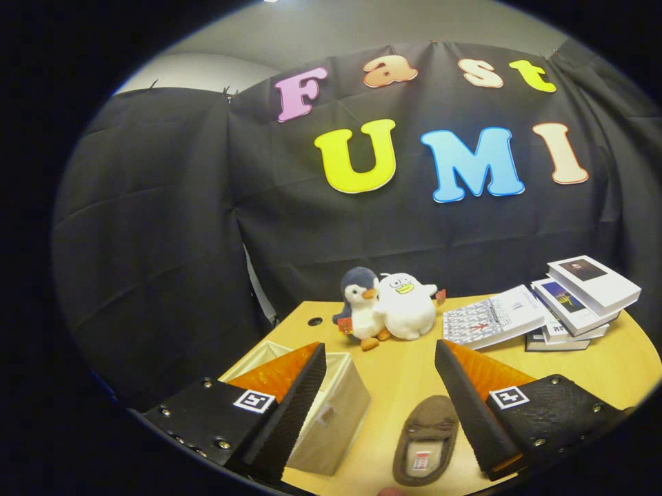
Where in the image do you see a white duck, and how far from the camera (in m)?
[407, 305], 0.521 m

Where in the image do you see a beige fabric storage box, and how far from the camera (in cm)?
[333,412], 24.3 cm

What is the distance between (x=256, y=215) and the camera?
1063 mm

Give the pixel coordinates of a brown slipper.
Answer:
[425, 441]

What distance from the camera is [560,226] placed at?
20.03 inches

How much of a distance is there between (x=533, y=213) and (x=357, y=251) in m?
0.712

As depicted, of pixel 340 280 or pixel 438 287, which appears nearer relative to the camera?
pixel 438 287

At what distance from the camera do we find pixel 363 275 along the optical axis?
55.1 cm

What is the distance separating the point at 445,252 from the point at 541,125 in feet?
2.453

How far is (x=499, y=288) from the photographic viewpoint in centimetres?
67.3

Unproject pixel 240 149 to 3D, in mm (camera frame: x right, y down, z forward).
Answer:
(-504, -583, 1016)

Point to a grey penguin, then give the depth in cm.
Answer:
(358, 303), 55.4 cm

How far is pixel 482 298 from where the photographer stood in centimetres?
57.6

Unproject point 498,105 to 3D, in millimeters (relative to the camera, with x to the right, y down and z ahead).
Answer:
(584, -661, 513)

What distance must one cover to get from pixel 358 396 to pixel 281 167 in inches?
39.09

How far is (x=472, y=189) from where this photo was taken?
2.156 feet

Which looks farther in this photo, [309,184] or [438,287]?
[309,184]

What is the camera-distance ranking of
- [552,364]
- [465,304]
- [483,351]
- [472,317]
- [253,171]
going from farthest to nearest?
[253,171] → [465,304] → [472,317] → [483,351] → [552,364]

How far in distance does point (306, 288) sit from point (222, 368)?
626 millimetres

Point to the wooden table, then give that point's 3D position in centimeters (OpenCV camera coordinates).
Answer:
[407,372], at (15.7, 32.1, 41.2)

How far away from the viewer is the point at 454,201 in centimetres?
69.7

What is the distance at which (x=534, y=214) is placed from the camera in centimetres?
56.1
